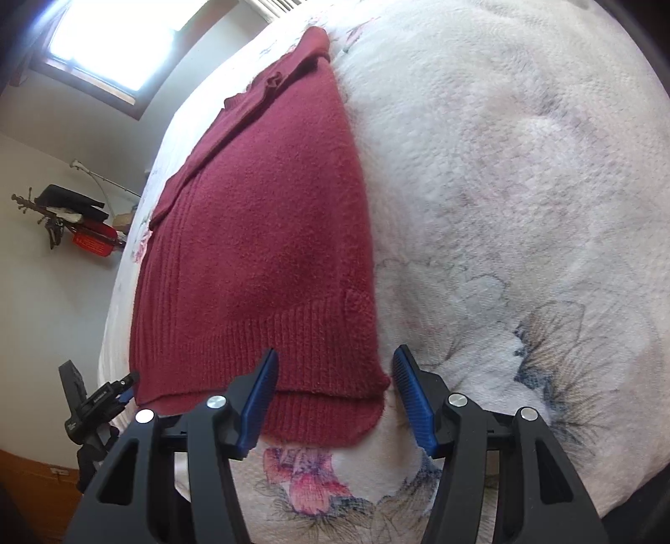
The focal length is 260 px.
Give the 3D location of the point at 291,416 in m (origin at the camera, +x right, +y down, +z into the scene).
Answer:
(-0.024, 0.073, 0.126)

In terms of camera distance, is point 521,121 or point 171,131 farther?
point 171,131

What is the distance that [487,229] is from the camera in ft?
0.316

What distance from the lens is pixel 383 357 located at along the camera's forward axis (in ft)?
0.375

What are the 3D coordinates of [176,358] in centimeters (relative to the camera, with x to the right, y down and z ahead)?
(-16.7, 7.9, 22.5)

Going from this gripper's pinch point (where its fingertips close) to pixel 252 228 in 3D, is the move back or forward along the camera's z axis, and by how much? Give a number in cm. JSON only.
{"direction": "forward", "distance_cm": 6.2}

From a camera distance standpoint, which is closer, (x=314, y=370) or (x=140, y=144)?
(x=314, y=370)

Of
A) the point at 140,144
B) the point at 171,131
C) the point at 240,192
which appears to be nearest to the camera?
the point at 240,192

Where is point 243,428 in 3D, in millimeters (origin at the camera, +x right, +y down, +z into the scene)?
(-29, 46, 69)

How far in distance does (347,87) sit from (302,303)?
0.611 ft

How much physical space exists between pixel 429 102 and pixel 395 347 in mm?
148

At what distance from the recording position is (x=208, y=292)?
209 millimetres

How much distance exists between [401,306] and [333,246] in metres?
0.049

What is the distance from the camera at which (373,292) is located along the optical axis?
12.3cm

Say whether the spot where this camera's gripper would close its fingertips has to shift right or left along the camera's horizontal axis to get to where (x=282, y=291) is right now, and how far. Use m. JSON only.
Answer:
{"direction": "left", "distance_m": 0.033}

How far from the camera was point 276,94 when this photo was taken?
0.274 metres

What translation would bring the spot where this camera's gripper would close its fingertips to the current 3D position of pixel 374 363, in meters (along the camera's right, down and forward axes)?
(0.017, -0.001, -0.018)

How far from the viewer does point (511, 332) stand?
82 mm

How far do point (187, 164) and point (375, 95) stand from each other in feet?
1.345

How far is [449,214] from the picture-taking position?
4.27 inches

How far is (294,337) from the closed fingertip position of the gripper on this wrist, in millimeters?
26

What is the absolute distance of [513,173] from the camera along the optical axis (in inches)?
3.58

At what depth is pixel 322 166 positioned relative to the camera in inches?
6.16

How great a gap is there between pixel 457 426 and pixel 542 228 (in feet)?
0.279

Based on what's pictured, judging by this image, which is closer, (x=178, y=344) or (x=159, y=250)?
(x=178, y=344)

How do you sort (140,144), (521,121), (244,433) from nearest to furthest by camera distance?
(244,433) → (521,121) → (140,144)
